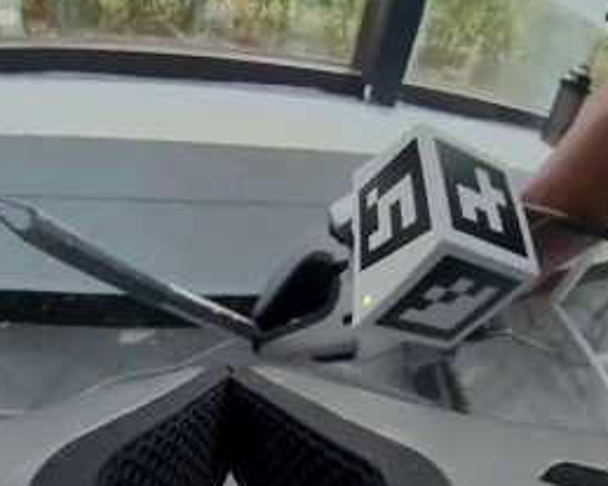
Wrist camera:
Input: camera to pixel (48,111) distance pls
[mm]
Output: That's 394 mm.
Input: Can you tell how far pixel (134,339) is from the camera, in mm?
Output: Pixel (134,339) sits about 580 mm away.
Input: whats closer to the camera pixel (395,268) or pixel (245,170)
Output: Pixel (395,268), it seems.
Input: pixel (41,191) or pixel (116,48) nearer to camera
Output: That's pixel (41,191).
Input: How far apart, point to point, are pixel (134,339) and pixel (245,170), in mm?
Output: Just about 369 mm.
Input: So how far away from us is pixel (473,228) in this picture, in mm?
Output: It's about 143 mm away.
